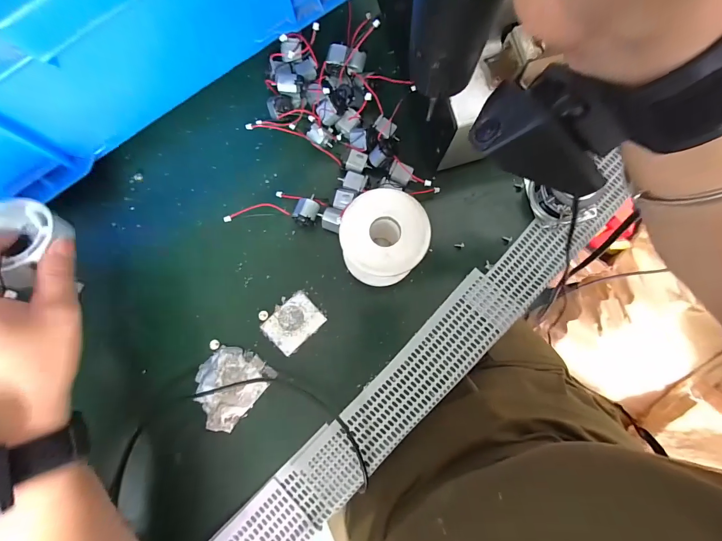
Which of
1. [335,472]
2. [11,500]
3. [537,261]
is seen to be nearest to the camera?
[11,500]

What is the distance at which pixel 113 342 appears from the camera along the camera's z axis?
28.8 cm

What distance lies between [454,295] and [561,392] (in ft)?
0.534

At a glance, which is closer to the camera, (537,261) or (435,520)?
(435,520)

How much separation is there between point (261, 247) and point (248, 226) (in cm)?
2.3

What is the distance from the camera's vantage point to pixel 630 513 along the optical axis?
0.150 m

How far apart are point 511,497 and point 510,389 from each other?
6.50 inches

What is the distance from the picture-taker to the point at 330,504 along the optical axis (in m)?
0.270

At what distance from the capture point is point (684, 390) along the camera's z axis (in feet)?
2.335

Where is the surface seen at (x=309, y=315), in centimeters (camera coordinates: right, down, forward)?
(-4.5, 3.9, 29.4)

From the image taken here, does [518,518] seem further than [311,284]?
No

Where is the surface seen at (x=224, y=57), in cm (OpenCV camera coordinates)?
(-11.7, -18.3, 29.2)

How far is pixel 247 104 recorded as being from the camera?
32.0 cm

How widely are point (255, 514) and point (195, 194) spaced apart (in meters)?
0.274

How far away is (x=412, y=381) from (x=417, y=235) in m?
0.127

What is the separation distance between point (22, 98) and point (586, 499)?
40.4cm

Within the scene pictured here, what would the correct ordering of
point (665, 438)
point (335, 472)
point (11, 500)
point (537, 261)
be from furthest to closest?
point (665, 438)
point (537, 261)
point (335, 472)
point (11, 500)

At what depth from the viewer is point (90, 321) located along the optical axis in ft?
0.944

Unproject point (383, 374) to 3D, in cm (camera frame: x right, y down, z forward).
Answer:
(1.9, 8.8, 28.8)

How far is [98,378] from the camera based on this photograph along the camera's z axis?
28.2 cm

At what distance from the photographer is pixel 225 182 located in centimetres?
31.4

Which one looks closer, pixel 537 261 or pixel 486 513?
pixel 486 513

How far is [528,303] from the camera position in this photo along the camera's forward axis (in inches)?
11.53
